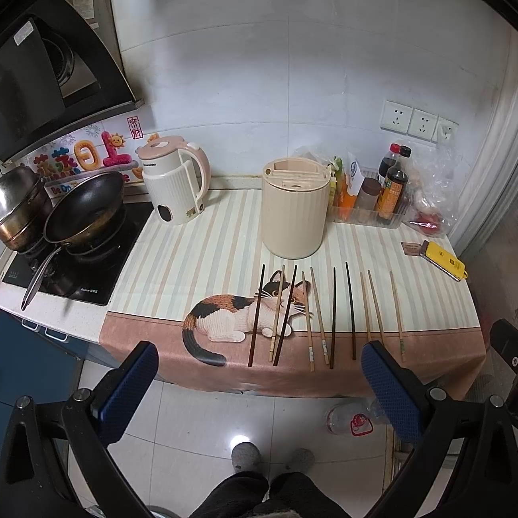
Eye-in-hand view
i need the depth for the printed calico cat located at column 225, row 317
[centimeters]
49.2
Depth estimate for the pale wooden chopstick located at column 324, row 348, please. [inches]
17.3
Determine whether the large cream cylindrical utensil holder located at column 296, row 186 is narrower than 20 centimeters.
yep
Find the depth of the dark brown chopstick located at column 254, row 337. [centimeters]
46.4
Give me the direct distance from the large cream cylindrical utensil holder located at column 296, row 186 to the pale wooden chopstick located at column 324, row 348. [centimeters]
31.0
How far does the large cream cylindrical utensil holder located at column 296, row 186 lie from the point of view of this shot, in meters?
0.428
